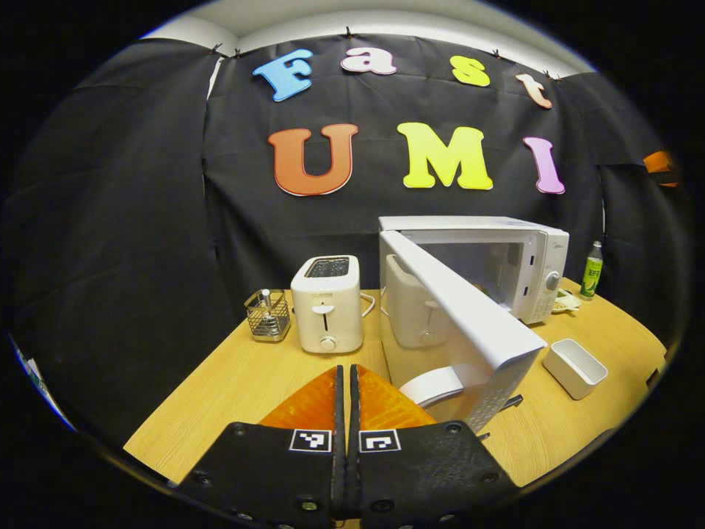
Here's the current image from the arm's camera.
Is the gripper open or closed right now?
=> Nearly or fully closed.
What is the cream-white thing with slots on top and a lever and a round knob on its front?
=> It is a toaster.
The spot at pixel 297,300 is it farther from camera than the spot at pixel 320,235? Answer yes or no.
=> no
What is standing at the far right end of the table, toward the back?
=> It is a green bottle.
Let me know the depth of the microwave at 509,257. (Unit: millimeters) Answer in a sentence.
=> The depth at the microwave at 509,257 is 446 millimeters.
